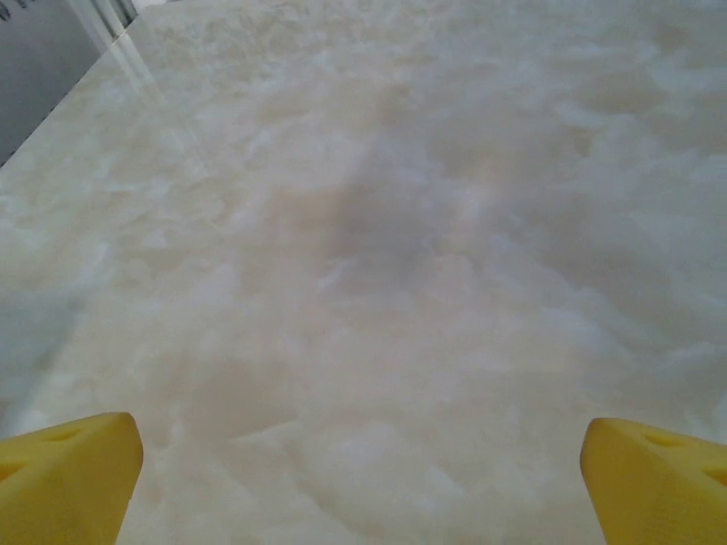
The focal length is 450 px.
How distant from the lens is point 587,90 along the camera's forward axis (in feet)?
0.701

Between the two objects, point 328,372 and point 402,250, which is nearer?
point 328,372

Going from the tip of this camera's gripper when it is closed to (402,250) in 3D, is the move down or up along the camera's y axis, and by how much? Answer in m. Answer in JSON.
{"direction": "up", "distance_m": 0.044}

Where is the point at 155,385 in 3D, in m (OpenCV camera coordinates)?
(-0.072, 0.039, 0.158)

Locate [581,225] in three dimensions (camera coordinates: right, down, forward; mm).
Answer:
(84, -19, 166)

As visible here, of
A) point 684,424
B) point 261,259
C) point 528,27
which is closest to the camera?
point 684,424

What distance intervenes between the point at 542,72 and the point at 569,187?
0.286ft

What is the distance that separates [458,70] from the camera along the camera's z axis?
24.4cm

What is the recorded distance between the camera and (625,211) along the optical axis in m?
0.166

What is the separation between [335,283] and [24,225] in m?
0.181

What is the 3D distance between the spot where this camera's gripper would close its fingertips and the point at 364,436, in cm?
4.3

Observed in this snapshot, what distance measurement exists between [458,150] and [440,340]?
9.8cm

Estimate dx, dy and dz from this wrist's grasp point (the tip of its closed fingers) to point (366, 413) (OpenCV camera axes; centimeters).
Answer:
(0.2, 0.8, 4.4)

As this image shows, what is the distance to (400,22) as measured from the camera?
0.961 ft

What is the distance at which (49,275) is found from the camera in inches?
8.08

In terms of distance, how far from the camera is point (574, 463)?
11.9 cm

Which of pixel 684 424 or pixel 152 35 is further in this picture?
pixel 152 35

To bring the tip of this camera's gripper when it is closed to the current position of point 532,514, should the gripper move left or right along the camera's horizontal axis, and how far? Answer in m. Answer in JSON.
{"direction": "right", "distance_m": 0.044}

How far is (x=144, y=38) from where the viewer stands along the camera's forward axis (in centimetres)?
36.2

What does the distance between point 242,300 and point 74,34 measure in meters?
0.389

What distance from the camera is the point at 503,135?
20.5cm

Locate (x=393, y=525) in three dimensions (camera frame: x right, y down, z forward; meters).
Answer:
(0.010, 0.066, 0.118)

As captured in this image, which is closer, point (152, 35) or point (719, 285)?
point (719, 285)

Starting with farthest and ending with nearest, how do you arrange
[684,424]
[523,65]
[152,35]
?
1. [152,35]
2. [523,65]
3. [684,424]

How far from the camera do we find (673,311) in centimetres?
13.9

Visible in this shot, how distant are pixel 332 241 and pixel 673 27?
215 mm

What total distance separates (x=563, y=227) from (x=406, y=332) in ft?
0.239
